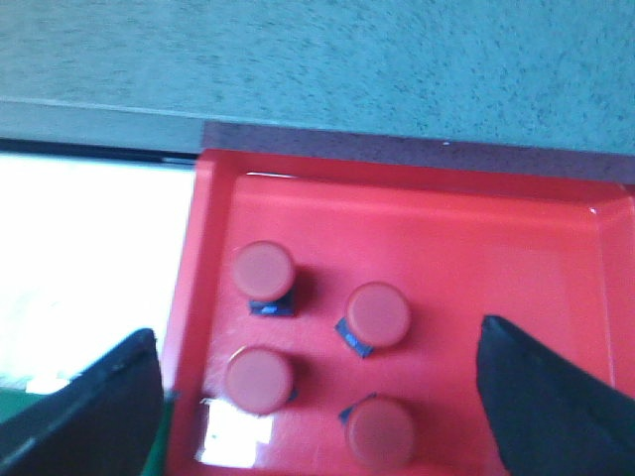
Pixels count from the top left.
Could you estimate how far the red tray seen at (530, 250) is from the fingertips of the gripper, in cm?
29.7 centimetres

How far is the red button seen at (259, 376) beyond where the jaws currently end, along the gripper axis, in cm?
12.4 centimetres

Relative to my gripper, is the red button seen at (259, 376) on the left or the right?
Left

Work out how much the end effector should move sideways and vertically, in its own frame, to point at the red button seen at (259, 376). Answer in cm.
3.4 centimetres to the left, 10.0 centimetres down

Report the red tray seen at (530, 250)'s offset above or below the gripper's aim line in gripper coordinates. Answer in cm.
7.5 centimetres down

